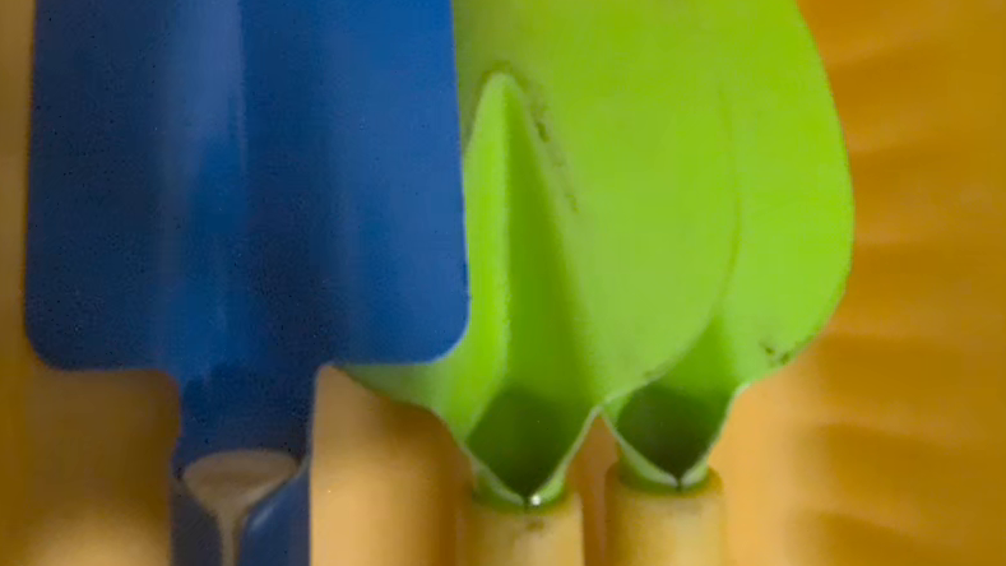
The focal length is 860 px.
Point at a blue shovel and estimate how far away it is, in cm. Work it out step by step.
Position in the image: (241, 205)
Endpoints: (26, 304), (466, 304)
Span in the image = 466 − 26 = 440 px
True span ≈ 5.9 cm
Distance = focal length × true span / span in the image = 860 × 5.9 / 440 = 11.5 cm
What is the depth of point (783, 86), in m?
0.135
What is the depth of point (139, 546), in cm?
12.5
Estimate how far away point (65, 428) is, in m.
0.123
